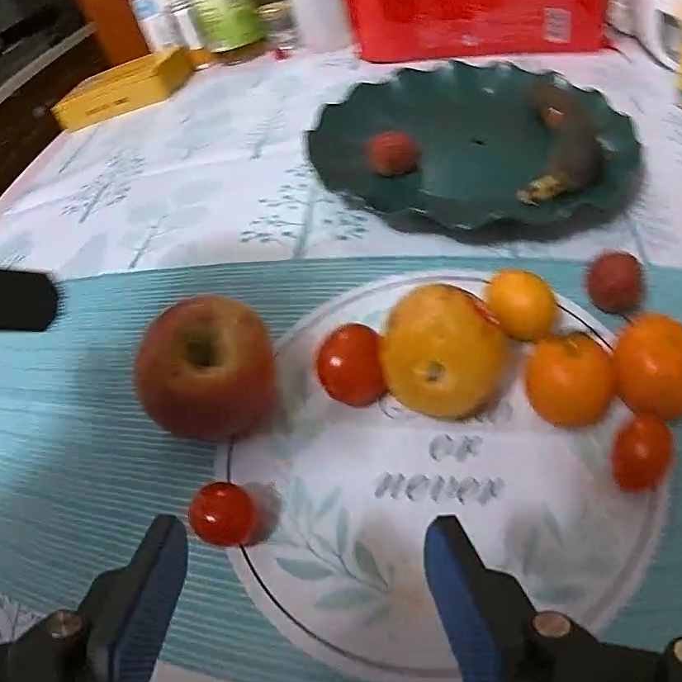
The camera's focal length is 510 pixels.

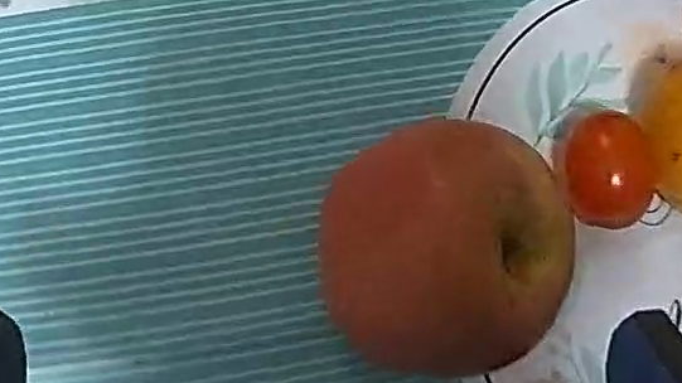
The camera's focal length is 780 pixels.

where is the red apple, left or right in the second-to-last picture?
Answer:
Left
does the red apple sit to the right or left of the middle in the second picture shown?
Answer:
Right
